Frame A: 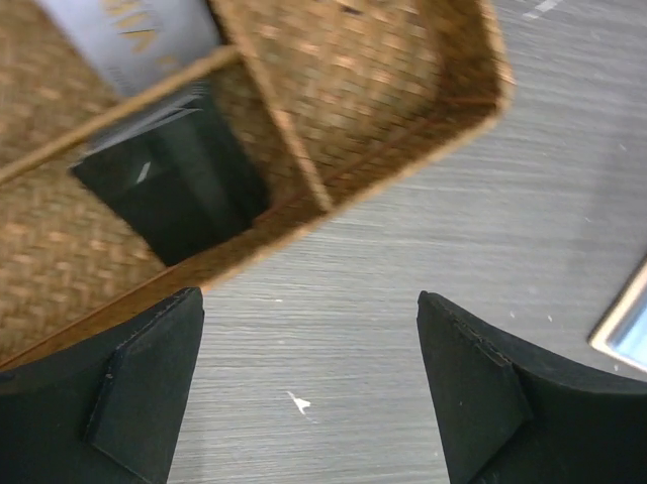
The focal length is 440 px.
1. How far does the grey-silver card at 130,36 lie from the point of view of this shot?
18.3 centimeters.
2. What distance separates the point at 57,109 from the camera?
21.1 centimeters.
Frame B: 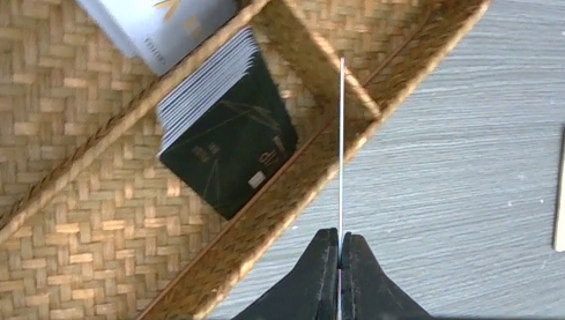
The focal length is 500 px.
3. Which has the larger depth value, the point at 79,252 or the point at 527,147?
The point at 527,147.
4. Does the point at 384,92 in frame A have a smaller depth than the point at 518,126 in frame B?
Yes.
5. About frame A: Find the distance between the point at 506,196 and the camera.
28.9 centimeters.
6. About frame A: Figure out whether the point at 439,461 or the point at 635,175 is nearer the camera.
The point at 635,175.
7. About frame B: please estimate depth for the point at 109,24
24.2 centimeters.
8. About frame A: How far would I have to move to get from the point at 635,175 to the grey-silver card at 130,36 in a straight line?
32.9 centimeters.
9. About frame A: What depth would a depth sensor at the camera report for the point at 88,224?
23.1 centimeters.
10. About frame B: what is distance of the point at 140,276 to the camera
28.0 centimeters.
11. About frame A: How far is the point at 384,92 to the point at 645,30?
17.8 centimeters.
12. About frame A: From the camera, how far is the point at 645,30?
27.5 centimeters.
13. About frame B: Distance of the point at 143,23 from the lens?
23.8 centimeters.
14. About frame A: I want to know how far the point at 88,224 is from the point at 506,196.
25.4 centimeters.
